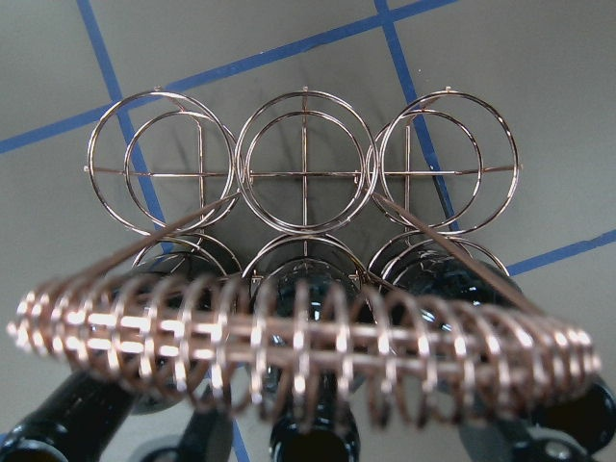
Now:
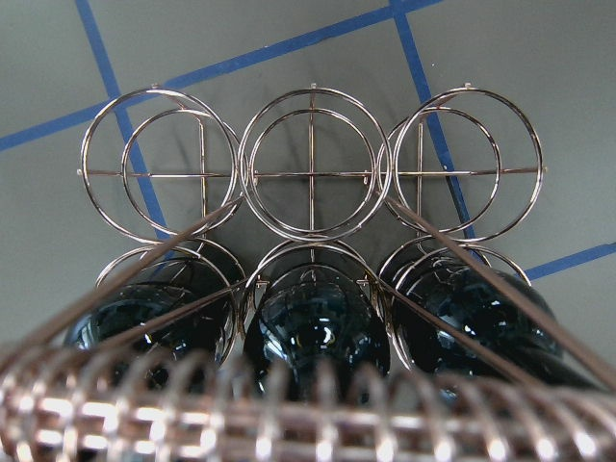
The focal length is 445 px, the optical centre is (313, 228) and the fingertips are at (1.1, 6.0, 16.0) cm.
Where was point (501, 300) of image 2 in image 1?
[478, 286]
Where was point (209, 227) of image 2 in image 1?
[207, 222]
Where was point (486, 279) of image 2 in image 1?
[464, 263]
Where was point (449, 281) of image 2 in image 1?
[430, 269]
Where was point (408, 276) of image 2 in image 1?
[394, 267]
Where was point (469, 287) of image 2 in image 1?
[449, 274]
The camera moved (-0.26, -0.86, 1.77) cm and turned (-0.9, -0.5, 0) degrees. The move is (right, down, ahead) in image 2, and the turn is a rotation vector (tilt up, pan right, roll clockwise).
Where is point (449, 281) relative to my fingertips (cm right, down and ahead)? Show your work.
Same point in image 1: (430, 269)
Lens distortion: small
Without the rotation = (430, 269) rotated by (0.9, 0.5, 0) degrees = (434, 262)
Shift in y = 262 - 281 = -19 px
Pixels from centre = 262 - 228 = 34 px
Depth = (focal length * move down - pixels from centre * move ahead) / shift = (445 * (-0.86) - 34 * 1.77) / (-19) = (-382.7 - 60.18) / (-19) = -442.88 / (-19) = 23.3 cm
Right of the camera = (x - centre x) * depth / focal length = (449 - 313) * 23.3 / 445 = 7.1 cm
Down from the camera = (y - centre y) * depth / focal length = (281 - 228) * 23.3 / 445 = 2.8 cm
Offset = (right, down, depth) - fingertips = (7.1, 2.8, 23.3) - (1.1, 6.0, 16.0) = (6.0, -3.2, 7.3) cm
Between the fingers? no
